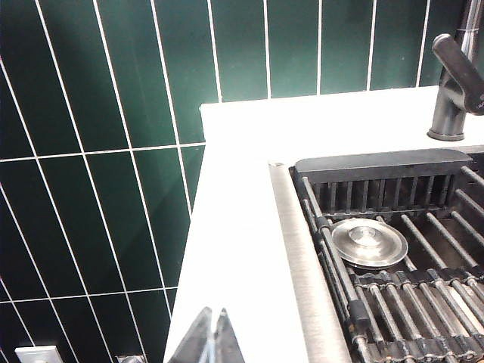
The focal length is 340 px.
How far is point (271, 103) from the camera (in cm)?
53.9
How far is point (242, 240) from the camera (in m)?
0.307
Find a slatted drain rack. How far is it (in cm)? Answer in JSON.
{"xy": [416, 310], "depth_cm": 31.4}
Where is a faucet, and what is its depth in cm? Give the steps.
Pixel: (461, 85)
Endpoints: (454, 140), (460, 23)
Size in the image = sqrt((460 - 454)^2 + (140 - 23)^2) = 117 px
Real size: about 14.9 cm
Distance from the camera = focal length * real size / size in the image = 340 * 14.9 / 117 = 43.3 cm
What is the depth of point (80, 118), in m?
0.541
